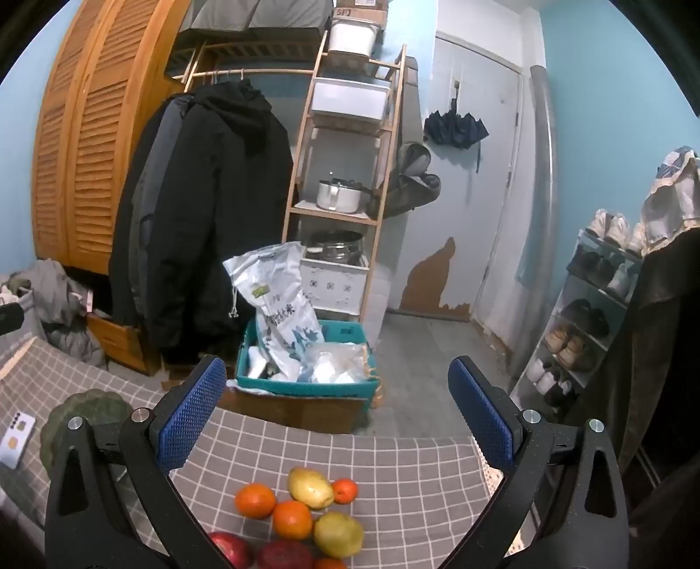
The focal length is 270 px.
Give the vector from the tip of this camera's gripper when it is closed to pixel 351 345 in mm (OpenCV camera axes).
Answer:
(31, 113, 510)

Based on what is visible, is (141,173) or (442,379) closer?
(141,173)

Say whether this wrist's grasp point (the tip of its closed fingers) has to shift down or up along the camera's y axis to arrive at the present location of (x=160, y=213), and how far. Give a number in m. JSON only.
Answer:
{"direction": "up", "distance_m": 0.209}

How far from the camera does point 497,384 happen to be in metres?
1.189

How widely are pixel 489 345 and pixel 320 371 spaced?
141.3 centimetres

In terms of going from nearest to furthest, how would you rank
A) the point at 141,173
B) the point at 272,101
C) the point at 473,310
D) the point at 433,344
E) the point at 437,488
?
the point at 437,488 < the point at 141,173 < the point at 272,101 < the point at 433,344 < the point at 473,310

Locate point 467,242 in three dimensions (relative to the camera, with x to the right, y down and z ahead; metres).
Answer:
(0.854, -0.272, 1.640)

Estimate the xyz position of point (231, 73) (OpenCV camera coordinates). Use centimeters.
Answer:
(-37.4, -73.0, 67.2)

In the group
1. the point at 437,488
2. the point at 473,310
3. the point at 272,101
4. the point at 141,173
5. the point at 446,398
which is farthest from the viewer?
the point at 473,310

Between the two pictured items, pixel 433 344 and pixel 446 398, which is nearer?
pixel 446 398

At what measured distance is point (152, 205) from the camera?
21.74 inches

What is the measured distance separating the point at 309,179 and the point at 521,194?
136.5 cm

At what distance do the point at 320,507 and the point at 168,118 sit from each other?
0.932m

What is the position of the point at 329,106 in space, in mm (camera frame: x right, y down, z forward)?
(-26, -510, 660)

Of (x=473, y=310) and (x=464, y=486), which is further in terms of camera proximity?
(x=473, y=310)

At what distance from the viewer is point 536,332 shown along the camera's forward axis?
116.8 cm

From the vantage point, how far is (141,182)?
1.793 feet

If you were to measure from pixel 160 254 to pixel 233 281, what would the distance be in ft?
0.673

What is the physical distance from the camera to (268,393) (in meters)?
0.583

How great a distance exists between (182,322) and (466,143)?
1629 mm

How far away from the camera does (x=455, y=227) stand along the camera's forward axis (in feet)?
5.261

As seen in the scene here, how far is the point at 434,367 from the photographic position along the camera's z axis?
1298 mm

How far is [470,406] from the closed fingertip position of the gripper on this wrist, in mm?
66

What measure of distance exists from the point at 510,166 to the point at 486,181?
24.1 cm

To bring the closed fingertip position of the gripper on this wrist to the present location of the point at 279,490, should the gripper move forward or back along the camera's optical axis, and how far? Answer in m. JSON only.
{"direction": "forward", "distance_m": 0.199}

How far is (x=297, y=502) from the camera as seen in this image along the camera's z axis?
0.277 meters

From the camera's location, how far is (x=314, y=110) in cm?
67.3
